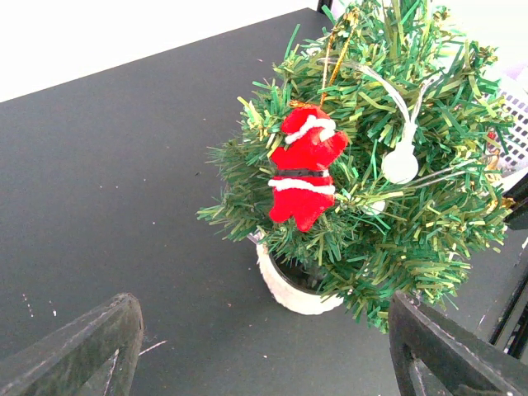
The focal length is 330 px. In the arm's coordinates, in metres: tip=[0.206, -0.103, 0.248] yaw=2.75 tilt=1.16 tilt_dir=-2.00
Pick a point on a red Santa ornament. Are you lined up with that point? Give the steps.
Red Santa ornament: at (303, 181)
Spot straight below the gripper: below the picture
Error right in the picture ≈ 0.016 m
Error up in the picture ≈ 0.065 m
Picture right, in the arm's axes = (cos(yaw), sin(yaw)) = (cos(2.75), sin(2.75)) = (-0.924, 0.382)
Picture up, in the arm's axes = (-sin(yaw), cos(yaw)) = (-0.382, -0.924)
Move = error right × picture right + error up × picture up = 0.016 × (-0.924, 0.382) + 0.065 × (-0.382, -0.924) = (-0.040, -0.054) m
New position = tip + move = (0.206, -0.103) + (-0.040, -0.054) = (0.166, -0.157) m
Distance to move = √((-0.040)² + (-0.054)²) = 0.067 m
Lined up (within 0.02 m)? 0.067 ≥ 0.02, so no
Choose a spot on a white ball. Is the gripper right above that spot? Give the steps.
White ball: at (400, 162)
Spot straight below the gripper: below the picture
Error right in the picture ≈ 0.057 m
Error up in the picture ≈ 0.068 m
Picture right, in the arm's axes = (cos(yaw), sin(yaw)) = (cos(2.75), sin(2.75)) = (-0.924, 0.382)
Picture up, in the arm's axes = (-sin(yaw), cos(yaw)) = (-0.382, -0.924)
Move = error right × picture right + error up × picture up = 0.057 × (-0.924, 0.382) + 0.068 × (-0.382, -0.924) = (-0.079, -0.041) m
New position = tip + move = (0.206, -0.103) + (-0.079, -0.041) = (0.127, -0.144) m
Distance to move = √((-0.079)² + (-0.041)²) = 0.089 m
Lined up (within 0.02 m)? 0.089 ≥ 0.02, so no
